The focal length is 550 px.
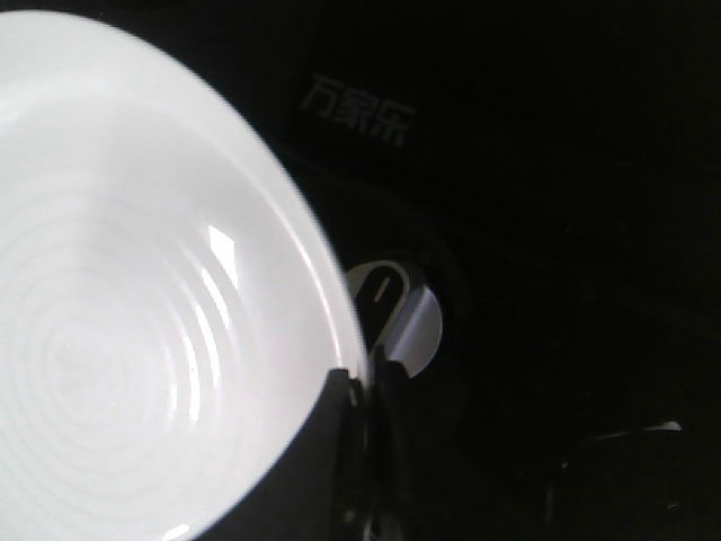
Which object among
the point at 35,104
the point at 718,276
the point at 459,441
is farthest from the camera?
the point at 459,441

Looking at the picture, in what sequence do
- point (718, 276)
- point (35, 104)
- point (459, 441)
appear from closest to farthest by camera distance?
point (35, 104)
point (718, 276)
point (459, 441)

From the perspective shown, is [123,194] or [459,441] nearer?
[123,194]

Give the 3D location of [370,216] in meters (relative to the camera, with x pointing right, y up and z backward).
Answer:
(0.005, 0.015, -0.207)

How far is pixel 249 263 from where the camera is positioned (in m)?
0.128

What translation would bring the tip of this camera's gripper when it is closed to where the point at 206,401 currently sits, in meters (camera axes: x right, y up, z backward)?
(-0.039, -0.003, -0.018)

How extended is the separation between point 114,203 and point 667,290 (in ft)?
0.534

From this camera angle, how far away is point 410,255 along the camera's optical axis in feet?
0.661

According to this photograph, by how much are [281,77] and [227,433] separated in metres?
0.145

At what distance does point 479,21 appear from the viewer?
0.197 metres

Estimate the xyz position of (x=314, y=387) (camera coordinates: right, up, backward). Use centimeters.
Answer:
(-1.0, -2.9, -12.6)

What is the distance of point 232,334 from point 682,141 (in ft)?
0.494

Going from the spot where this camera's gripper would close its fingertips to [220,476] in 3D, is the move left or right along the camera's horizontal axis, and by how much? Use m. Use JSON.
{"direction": "left", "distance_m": 0.036}

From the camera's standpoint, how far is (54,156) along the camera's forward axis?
0.428ft

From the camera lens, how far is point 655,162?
0.589 feet

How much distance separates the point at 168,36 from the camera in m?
0.241

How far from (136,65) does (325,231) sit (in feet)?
0.333

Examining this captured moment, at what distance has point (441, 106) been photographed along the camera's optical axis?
7.88 inches

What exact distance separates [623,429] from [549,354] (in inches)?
1.24

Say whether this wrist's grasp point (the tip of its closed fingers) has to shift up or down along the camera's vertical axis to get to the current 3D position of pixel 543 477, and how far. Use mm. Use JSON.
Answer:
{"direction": "down", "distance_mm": 41}

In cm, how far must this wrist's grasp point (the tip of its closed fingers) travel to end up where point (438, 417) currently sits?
8.8

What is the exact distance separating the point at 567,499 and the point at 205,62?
0.704 ft

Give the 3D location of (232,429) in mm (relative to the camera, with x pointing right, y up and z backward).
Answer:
(-30, -41, -133)

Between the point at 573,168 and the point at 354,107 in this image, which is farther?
the point at 354,107

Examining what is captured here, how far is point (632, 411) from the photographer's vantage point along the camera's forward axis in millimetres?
178

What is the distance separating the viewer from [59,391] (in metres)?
0.139

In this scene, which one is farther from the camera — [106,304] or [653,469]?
[653,469]
